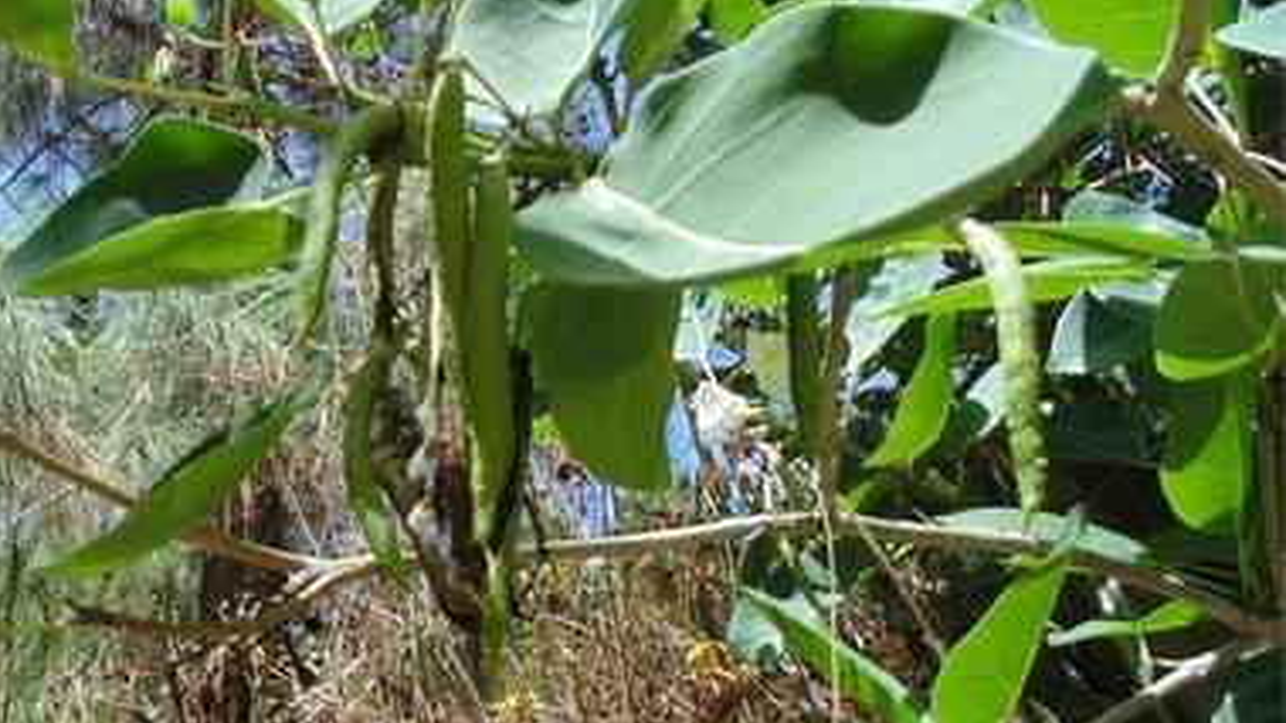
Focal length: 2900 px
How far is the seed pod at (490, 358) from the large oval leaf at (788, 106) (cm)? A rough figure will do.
They're about 12 cm apart.
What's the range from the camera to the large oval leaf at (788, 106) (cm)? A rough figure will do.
Looks like 73 cm.
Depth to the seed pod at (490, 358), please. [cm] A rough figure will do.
About 81 cm from the camera.
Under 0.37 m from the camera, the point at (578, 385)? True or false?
false
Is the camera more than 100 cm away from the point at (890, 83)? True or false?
false
